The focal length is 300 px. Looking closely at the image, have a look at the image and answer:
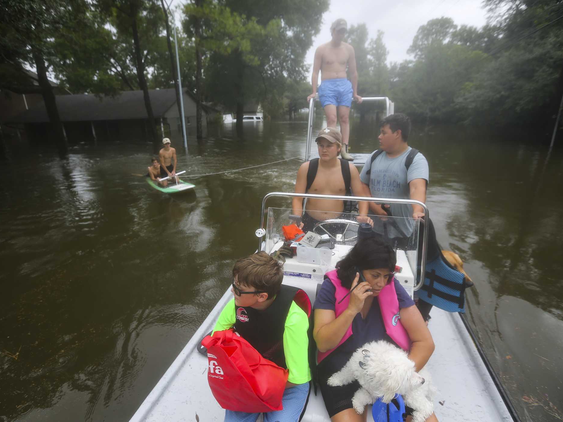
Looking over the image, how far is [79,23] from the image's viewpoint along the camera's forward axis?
12.4 metres

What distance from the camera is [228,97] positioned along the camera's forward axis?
1093 inches

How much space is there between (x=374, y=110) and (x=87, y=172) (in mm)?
22894

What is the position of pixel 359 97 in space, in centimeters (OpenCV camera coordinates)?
(144, -208, 558)

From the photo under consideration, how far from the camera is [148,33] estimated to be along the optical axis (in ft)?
64.8

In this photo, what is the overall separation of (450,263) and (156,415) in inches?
98.7

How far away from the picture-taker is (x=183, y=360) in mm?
2345

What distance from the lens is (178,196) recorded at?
9073 mm

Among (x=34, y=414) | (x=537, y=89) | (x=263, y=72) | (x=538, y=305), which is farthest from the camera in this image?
(x=263, y=72)

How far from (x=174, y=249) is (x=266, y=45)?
921 inches

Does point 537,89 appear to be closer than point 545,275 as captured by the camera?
No

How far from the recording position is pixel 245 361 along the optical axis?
151cm

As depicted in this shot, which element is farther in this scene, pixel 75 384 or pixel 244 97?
pixel 244 97

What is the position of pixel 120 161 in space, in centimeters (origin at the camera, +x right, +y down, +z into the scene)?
(-854, -262, 1578)

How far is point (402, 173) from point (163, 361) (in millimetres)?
3156

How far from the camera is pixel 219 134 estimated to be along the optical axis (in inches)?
1157

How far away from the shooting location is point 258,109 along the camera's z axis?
5683 cm

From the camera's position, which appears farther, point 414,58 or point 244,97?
point 414,58

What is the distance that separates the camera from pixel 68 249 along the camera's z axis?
18.7 feet

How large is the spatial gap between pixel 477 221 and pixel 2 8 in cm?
1211

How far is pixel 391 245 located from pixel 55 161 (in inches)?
766

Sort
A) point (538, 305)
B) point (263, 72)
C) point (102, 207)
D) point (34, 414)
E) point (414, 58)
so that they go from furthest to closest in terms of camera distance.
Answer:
point (414, 58) → point (263, 72) → point (102, 207) → point (538, 305) → point (34, 414)

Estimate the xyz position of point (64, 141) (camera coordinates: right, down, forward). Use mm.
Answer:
(-15471, -4945, 21009)
